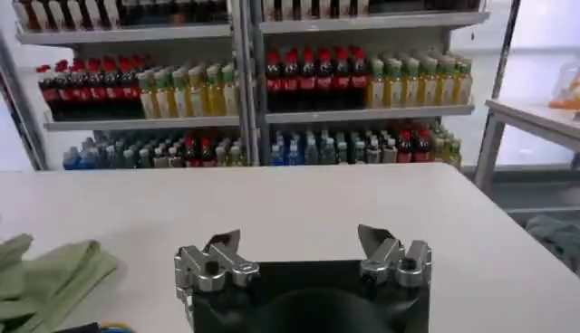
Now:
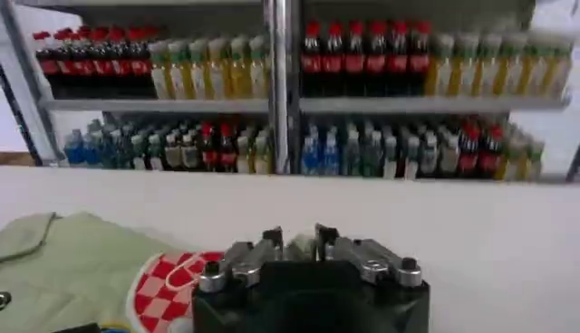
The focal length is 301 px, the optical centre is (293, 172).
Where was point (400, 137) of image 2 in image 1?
[349, 141]
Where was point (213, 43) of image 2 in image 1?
[192, 71]
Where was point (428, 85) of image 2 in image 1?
[366, 98]
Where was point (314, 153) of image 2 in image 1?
[280, 157]
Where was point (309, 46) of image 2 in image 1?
[270, 70]
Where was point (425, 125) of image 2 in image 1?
[370, 130]
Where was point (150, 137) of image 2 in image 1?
[140, 151]
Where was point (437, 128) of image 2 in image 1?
[380, 132]
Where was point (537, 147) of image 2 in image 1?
[456, 144]
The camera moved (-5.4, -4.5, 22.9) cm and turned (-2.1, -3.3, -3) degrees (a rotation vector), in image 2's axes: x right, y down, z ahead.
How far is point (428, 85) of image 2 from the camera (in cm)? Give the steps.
Match in image 1: (366, 98)
Lens distortion: small
With the camera's turn undone = (366, 98) rotated by (2.1, 3.3, 3) degrees = (390, 89)
Shift in x = 390 - 428 = -38 px
Pixels from centre = 390 - 293 = 97 px
Depth = (focal length * move right - pixels from centre * move ahead) / shift = (301 * (-5.4) - 97 * 22.9) / (-38) = (-1625.4 - 2221.3) / (-38) = -3846.7 / (-38) = 101.2 cm
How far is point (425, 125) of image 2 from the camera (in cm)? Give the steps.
Match in image 1: (370, 130)
Lens distortion: small
With the camera's turn undone = (370, 130) rotated by (2.1, 3.3, 3) degrees = (392, 123)
Shift in x = 392 - 425 = -33 px
Pixels from centre = 392 - 293 = 99 px
Depth = (focal length * move right - pixels from centre * move ahead) / shift = (301 * (-5.4) - 99 * 22.9) / (-33) = (-1625.4 - 2267.1) / (-33) = -3892.5 / (-33) = 118.0 cm
